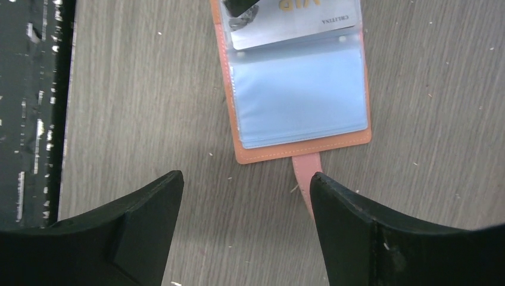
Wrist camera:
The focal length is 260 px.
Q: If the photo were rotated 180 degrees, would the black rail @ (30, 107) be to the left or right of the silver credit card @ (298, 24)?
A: right
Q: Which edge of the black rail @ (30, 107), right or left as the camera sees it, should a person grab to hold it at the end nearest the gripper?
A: right
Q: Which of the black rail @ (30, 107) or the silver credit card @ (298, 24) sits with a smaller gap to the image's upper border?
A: the silver credit card
